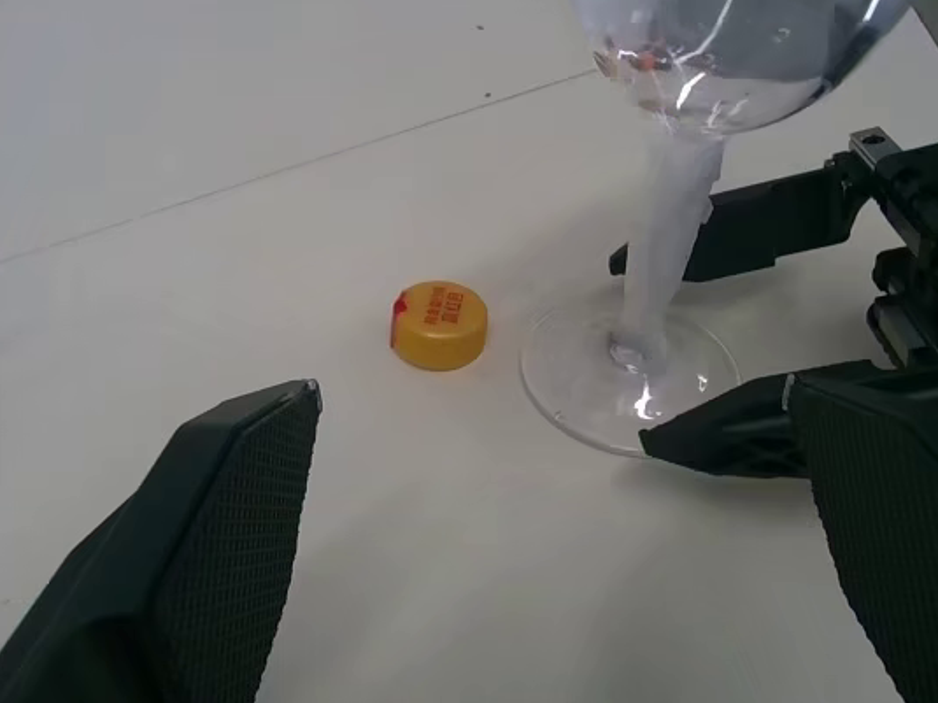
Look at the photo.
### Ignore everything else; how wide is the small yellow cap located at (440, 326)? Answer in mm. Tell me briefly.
The true width of the small yellow cap located at (440, 326) is 29 millimetres.

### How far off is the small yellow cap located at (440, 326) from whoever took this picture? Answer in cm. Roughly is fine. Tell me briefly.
The small yellow cap located at (440, 326) has a depth from the camera of 21 centimetres.

